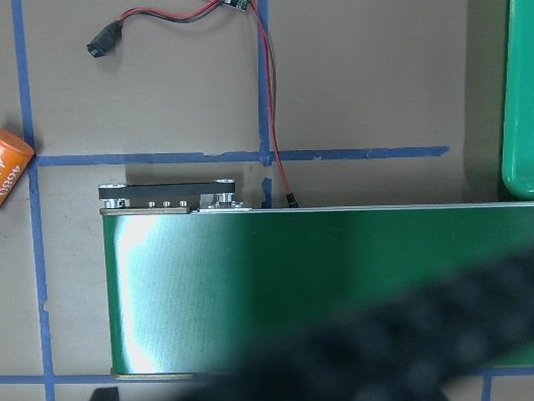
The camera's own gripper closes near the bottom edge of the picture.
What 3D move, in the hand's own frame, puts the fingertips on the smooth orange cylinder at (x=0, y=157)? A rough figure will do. left: 22 centimeters; up: 9 centimeters; forward: 29 centimeters
